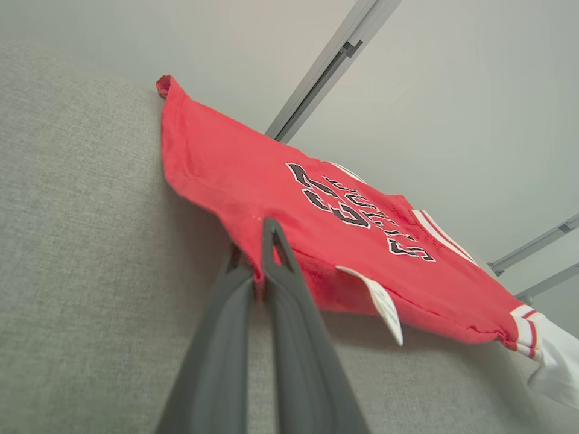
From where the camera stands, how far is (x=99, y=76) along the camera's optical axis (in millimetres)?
238

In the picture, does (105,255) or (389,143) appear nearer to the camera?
(105,255)

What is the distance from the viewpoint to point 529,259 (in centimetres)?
113.7

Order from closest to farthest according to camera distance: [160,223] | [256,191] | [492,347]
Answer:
[160,223] < [256,191] < [492,347]

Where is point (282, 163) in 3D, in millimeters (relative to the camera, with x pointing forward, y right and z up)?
(285, -7, 52)

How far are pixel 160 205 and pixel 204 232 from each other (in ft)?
0.109

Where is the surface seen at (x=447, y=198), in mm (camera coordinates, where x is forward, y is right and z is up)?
(913, 472, 58)

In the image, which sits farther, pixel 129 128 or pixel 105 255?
pixel 129 128

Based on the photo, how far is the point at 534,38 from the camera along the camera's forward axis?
59.8cm

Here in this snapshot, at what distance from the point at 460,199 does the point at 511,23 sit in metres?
0.485

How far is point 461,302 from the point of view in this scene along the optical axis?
0.933ft

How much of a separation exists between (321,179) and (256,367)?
8.36 inches

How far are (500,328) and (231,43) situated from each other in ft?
1.852

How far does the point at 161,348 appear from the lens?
13.4 cm

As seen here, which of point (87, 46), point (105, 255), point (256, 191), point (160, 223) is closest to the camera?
point (105, 255)

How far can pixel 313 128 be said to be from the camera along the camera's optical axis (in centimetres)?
68.1

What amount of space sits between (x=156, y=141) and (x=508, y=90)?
782 mm

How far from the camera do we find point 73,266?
13.2 centimetres

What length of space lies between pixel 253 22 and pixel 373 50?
9.37 inches

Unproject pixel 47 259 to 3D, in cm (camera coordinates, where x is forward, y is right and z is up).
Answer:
(12.7, -11.2, -2.0)

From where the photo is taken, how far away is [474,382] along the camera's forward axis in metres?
0.271

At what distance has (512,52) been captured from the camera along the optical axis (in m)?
0.613

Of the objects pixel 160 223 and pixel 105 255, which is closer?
pixel 105 255
